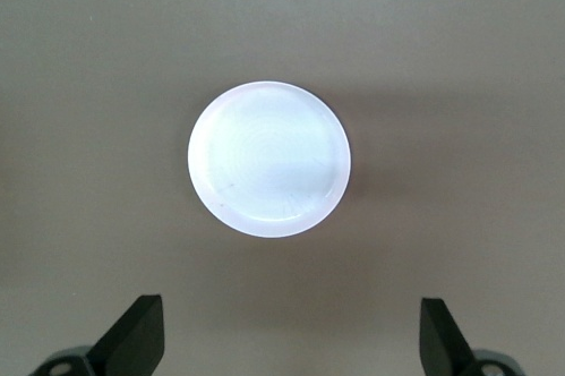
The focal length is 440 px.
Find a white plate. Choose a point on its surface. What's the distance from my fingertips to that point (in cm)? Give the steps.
Where the fingertips would meet: pixel (295, 308), depth: about 16.4 cm
White plate: pixel (270, 159), depth: about 51.6 cm
Forward = object depth - fingertip depth = 51.6 - 16.4 = 35.2 cm
Right of the fingertips: about -5.3 cm
Down from the fingertips: about -4.8 cm
Distance = sqrt(forward^2 + right^2 + down^2) = sqrt(35.2^2 + (-5.3)^2 + (-4.8)^2) = 35.9 cm
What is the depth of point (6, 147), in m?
0.515
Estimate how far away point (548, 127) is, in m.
0.508
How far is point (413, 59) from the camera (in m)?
0.489
